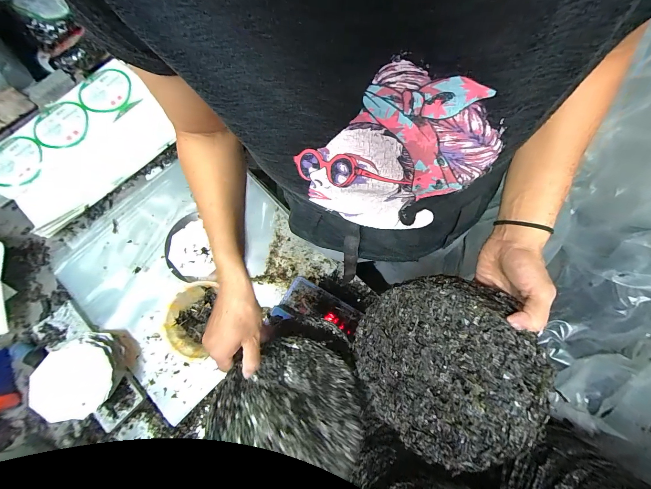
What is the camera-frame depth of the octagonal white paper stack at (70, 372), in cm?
61.7
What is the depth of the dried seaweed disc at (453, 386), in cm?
32.5
